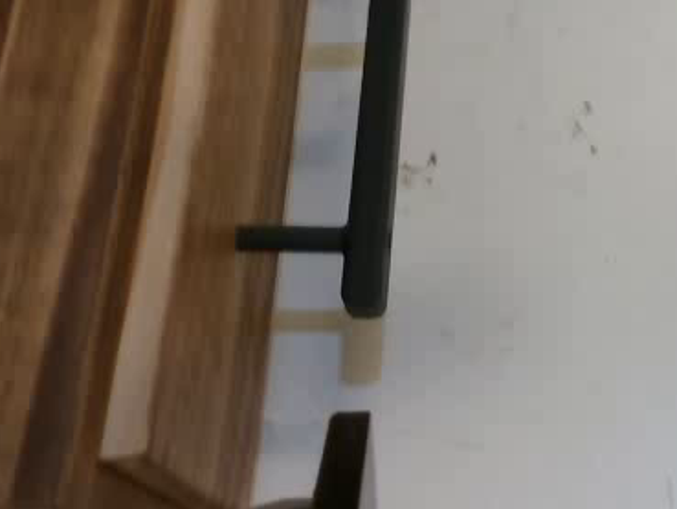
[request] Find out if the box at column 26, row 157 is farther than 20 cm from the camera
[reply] Yes.
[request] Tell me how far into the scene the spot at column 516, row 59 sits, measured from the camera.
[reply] 50.3 cm.
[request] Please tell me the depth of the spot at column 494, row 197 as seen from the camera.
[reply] 47.7 cm.
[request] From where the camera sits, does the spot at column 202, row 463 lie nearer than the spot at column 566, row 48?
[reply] Yes.
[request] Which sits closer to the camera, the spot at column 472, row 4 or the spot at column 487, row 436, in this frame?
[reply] The spot at column 487, row 436.
